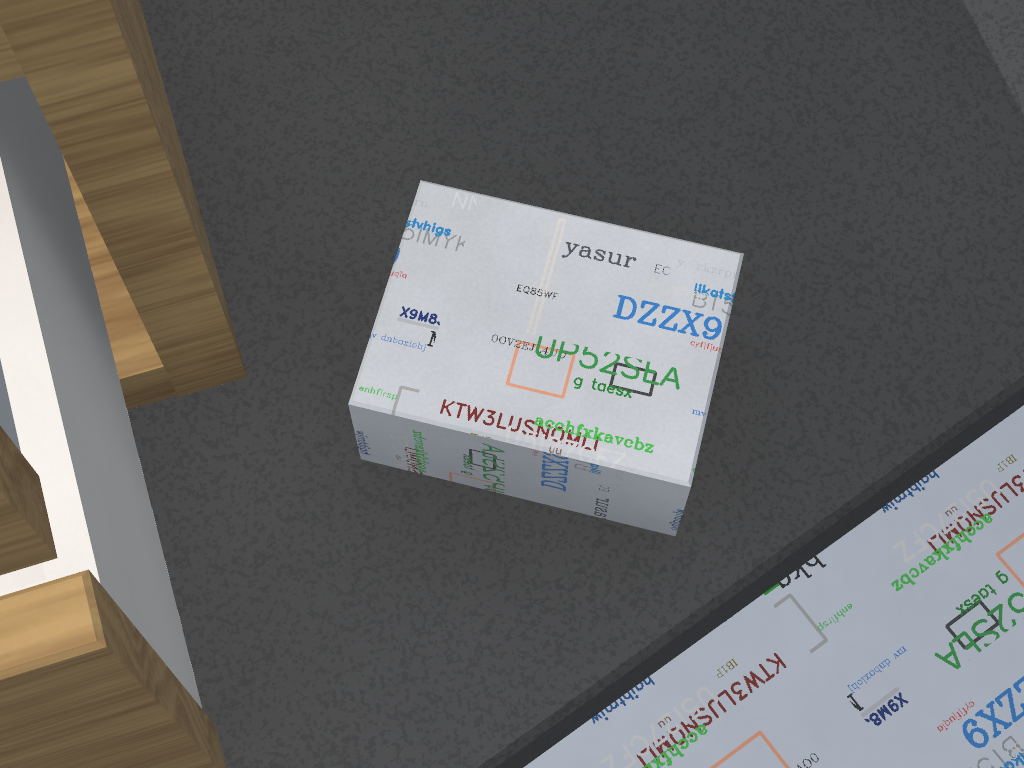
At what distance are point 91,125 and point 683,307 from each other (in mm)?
138

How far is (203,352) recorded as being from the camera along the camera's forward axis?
14.59 inches

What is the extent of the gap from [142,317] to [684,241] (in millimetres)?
121

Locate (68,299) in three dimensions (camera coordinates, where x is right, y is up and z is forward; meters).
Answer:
(-0.088, 0.017, 0.321)

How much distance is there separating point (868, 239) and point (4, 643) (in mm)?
249

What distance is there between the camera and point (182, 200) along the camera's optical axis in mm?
311

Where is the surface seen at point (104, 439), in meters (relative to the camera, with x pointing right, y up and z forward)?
(-0.079, -0.011, 0.312)

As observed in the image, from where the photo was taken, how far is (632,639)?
1.194ft

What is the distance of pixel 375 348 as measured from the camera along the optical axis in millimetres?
354

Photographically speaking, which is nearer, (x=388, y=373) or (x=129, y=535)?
(x=129, y=535)

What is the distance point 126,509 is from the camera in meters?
0.314

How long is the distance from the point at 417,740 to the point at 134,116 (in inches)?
5.96

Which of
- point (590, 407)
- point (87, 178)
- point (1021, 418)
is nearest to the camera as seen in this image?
point (87, 178)

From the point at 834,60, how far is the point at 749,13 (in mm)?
26

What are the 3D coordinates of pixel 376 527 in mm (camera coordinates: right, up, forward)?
(-31, -33, 374)

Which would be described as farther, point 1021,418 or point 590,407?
point 1021,418

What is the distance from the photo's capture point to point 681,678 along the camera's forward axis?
125.9 cm

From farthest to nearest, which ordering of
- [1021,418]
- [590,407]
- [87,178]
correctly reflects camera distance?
[1021,418], [590,407], [87,178]

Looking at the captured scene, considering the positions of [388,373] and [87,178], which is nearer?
[87,178]

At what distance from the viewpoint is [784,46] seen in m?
0.427

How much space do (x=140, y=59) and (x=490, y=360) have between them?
97mm

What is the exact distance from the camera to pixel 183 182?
0.348m

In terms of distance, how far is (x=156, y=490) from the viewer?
37.8cm
